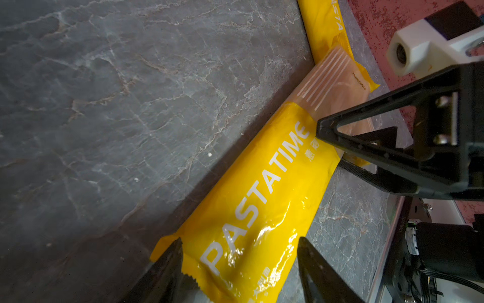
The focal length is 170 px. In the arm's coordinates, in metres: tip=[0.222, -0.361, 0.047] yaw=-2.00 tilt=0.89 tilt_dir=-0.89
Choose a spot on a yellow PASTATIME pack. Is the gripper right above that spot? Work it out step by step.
Yellow PASTATIME pack: at (241, 232)
Spot straight below the gripper: (228, 245)
Gap right in the picture ≈ 0.008 m
Gap up in the picture ≈ 0.006 m
Picture right, in the arm's axes = (cos(yaw), sin(yaw)) = (cos(-2.00), sin(-2.00)) = (-0.416, -0.909)
Picture up, in the arm's axes = (-sin(yaw), cos(yaw)) = (0.909, -0.416)
Move = gap right * picture right + gap up * picture up = 0.008 * (-0.416, -0.909) + 0.006 * (0.909, -0.416) = (0.002, -0.010) m
New position = tip + move = (0.222, -0.361) + (0.002, -0.010) = (0.224, -0.371) m
Length of the move = sqrt(0.002^2 + (-0.010)^2) = 0.010 m
Lined up (within 0.02 m)? 0.010 < 0.02, so yes
